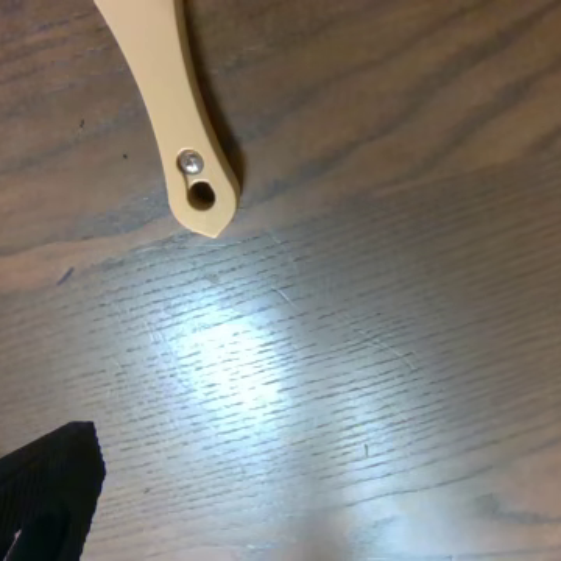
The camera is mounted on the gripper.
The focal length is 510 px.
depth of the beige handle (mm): 162
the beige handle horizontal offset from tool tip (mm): left by 62
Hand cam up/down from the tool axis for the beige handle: up
